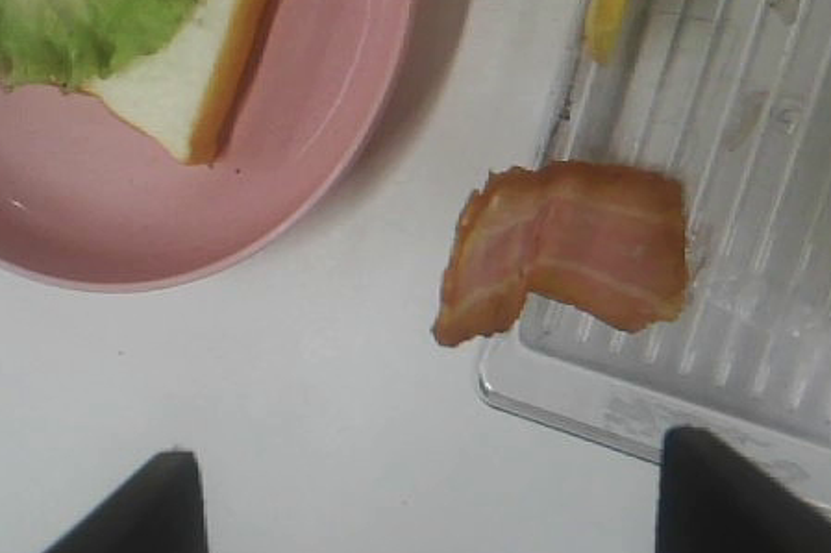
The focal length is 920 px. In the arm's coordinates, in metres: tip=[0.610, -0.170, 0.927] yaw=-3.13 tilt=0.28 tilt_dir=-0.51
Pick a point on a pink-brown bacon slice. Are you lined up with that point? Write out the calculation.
Pink-brown bacon slice: at (589, 235)
Spot straight below the gripper: (519, 283)
Error right in the image ~ 0.015 m
Error up in the image ~ 0.003 m
Image right, in the arm's axes = (cos(yaw), sin(yaw)) = (cos(-3.13), sin(-3.13)) = (-1.000, -0.012)
Image up, in the arm's axes = (-sin(yaw), cos(yaw)) = (0.012, -1.000)
Move = error right * image right + error up * image up = 0.015 * (-1.000, -0.012) + 0.003 * (0.012, -1.000) = (-0.015, -0.003) m
Goal = tip + move = (0.610, -0.170) + (-0.015, -0.003) = (0.595, -0.173) m
Distance to move = sqrt((-0.015)**2 + (-0.003)**2) = 0.015 m
Lined up (within 0.02 m)? 0.015 < 0.02, so yes
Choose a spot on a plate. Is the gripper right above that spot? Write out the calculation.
Plate: at (30, 174)
Spot straight below the gripper: (519, 283)
Error right in the image ~ -0.179 m
Error up in the image ~ 0.014 m
Image right, in the arm's axes = (cos(yaw), sin(yaw)) = (cos(-3.13), sin(-3.13)) = (-1.000, -0.012)
Image up, in the arm's axes = (-sin(yaw), cos(yaw)) = (0.012, -1.000)
Move = error right * image right + error up * image up = -0.179 * (-1.000, -0.012) + 0.014 * (0.012, -1.000) = (0.179, -0.012) m
Goal = tip + move = (0.610, -0.170) + (0.179, -0.012) = (0.789, -0.182) m
Distance to move = sqrt(0.179**2 + (-0.012)**2) = 0.179 m
Lined up (within 0.02 m)? 0.179 >= 0.02, so no
